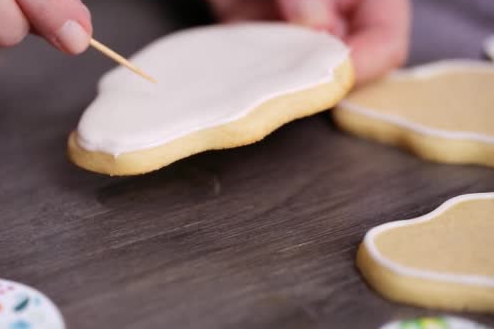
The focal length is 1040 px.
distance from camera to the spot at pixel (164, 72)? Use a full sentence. The range from the camera to the spot at pixel (164, 72) is 35.2cm.
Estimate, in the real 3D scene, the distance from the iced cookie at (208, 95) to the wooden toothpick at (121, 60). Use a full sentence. A string stretched from the iced cookie at (208, 95) to the wooden toothpick at (121, 60) would measure 3.0cm.
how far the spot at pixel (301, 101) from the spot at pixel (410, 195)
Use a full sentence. The spot at pixel (410, 195) lies at a distance from the spot at pixel (301, 101) of about 4.5cm.
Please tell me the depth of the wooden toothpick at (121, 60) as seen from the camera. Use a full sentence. The photo places the wooden toothpick at (121, 60) at a depth of 33.4cm.
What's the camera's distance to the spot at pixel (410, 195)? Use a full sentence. Along the camera's viewing axis, the spot at pixel (410, 195) is 32.7cm out.
